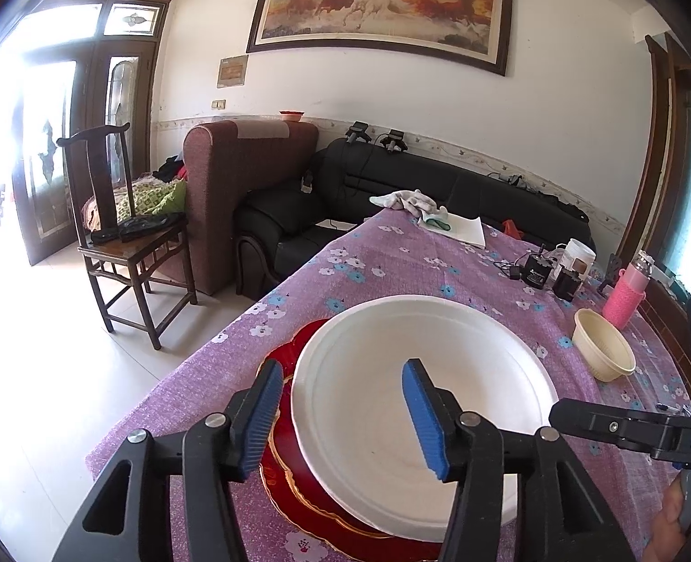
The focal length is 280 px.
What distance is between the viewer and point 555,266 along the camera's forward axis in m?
0.487

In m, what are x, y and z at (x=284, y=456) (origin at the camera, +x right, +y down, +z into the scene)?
(-0.036, 0.103, 0.140)

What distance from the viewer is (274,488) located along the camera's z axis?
11.3 cm

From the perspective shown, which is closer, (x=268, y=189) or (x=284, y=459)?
(x=284, y=459)

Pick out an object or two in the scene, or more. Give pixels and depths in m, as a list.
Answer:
- white bowl (367, 407): 0.151 m
- purple floral tablecloth (390, 267): 0.424 m
- red plates (299, 495): 0.119 m

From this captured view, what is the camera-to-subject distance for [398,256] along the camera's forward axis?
1.506 feet

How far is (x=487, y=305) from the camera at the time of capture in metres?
0.377

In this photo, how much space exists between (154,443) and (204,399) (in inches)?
5.33

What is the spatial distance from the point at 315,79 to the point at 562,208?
74.32 inches

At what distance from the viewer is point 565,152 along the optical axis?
1272 mm

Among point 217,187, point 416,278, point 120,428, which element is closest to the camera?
point 120,428

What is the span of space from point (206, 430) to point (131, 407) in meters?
1.186

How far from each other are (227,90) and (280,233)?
1.681m

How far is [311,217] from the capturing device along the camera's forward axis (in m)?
1.450

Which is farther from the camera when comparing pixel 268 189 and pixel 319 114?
pixel 319 114

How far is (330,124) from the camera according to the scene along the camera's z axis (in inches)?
69.43

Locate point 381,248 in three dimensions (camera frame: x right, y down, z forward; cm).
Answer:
(6.0, -5.4, 46.7)

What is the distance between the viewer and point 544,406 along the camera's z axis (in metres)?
0.120
